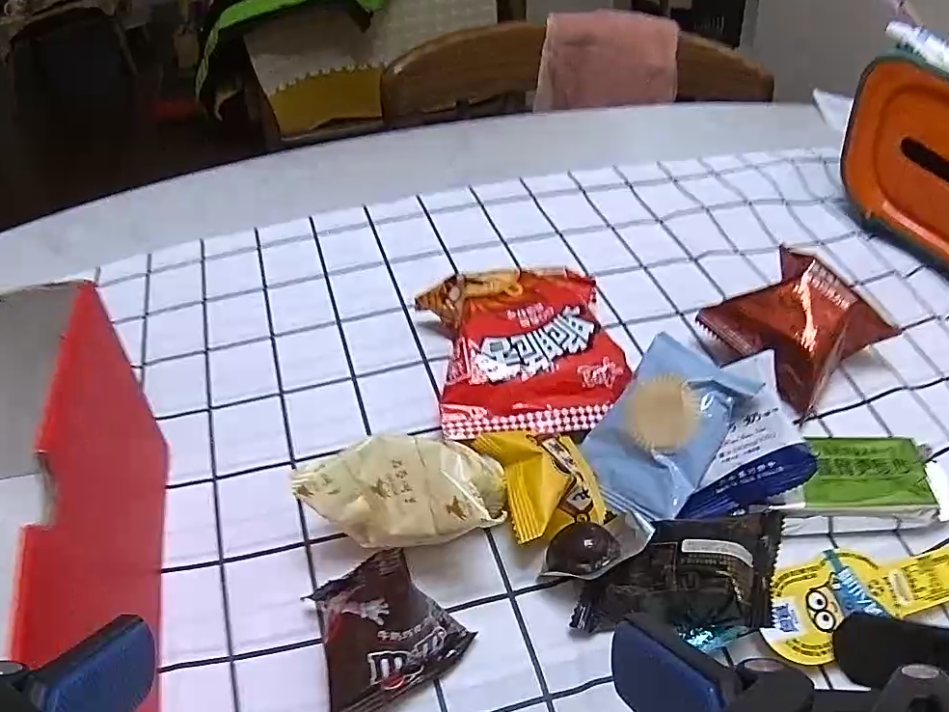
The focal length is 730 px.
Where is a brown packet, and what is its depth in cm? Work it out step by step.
Pixel: (389, 646)
Edges: (345, 575), (412, 691)
Apparent size = sqrt((412 - 345)^2 + (691 - 575)^2) = 134 px
Real size ≈ 4.9 cm
Depth = focal length * real size / apparent size = 730 * 4.9 / 134 = 26.7 cm
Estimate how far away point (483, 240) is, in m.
0.447
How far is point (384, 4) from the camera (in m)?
1.581
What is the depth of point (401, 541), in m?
0.276
